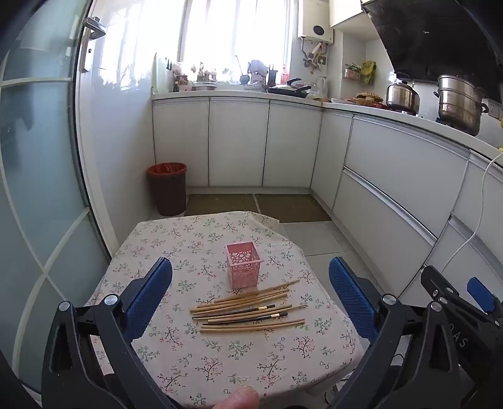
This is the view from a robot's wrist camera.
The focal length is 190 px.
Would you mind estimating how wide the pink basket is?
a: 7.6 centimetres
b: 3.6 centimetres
a
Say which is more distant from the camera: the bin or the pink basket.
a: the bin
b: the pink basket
a
